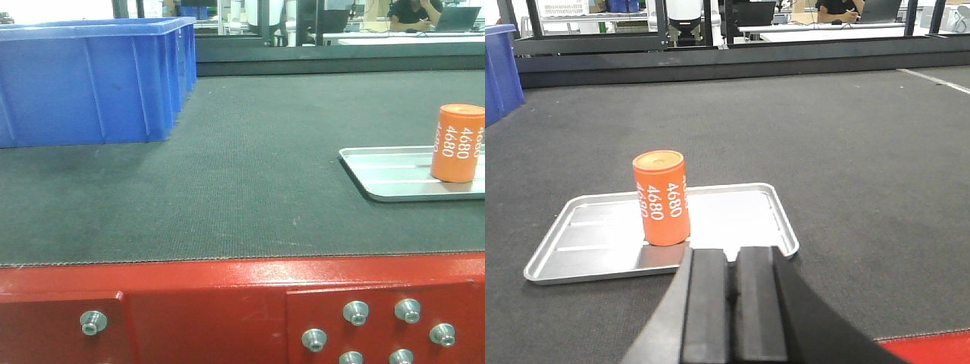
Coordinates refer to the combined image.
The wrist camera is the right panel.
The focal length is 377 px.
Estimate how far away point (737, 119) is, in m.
0.728
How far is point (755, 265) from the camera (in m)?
0.108
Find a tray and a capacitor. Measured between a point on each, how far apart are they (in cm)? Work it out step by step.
Tray: at (600, 242), depth ≈ 36.5 cm
Capacitor: at (660, 198), depth ≈ 33.8 cm
Difference in the image plane ≈ 7.8 cm
Depth difference = 36.5 - 33.8 = 2.7 cm
Straight-line distance = √(difference in the image plane² + depth difference²) = √(7.8² + 2.7²) = 8.3 cm
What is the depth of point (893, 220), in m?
0.393
